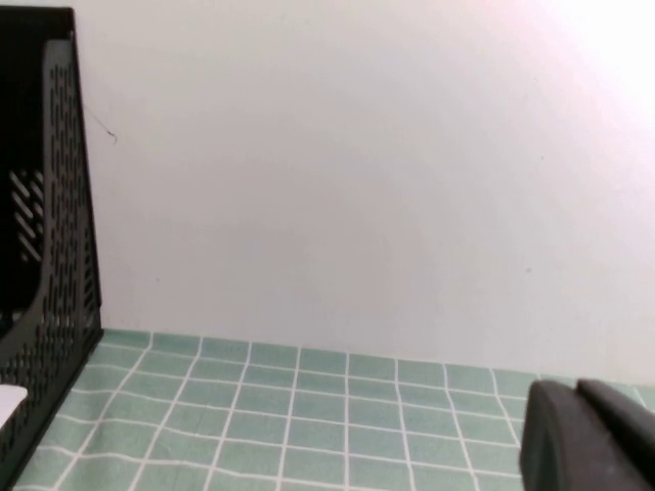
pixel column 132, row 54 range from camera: 0.522 meters.
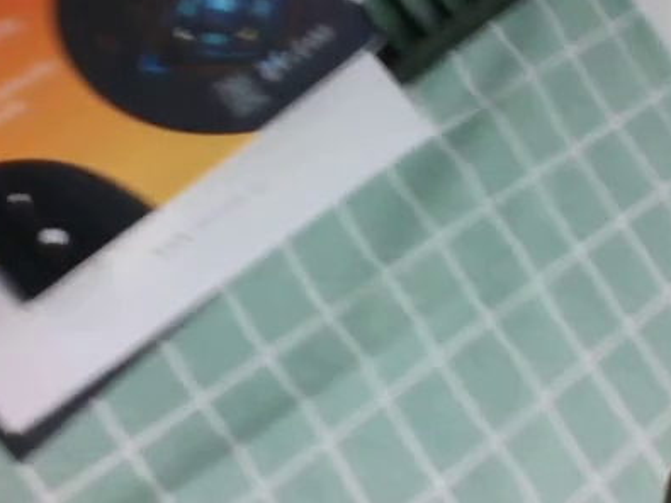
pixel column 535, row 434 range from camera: 0.538 meters.
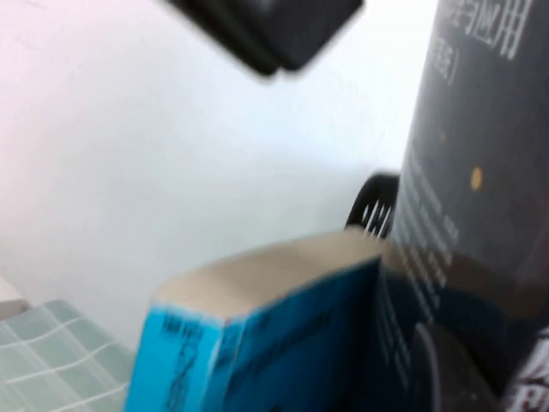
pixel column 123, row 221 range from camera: 0.549 meters.
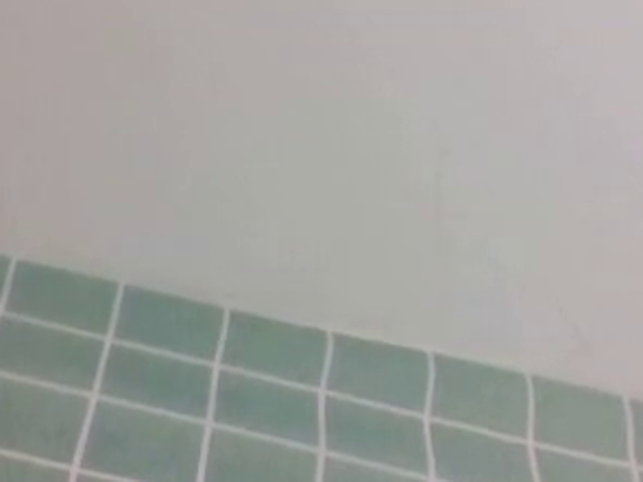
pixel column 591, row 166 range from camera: 0.561 meters.
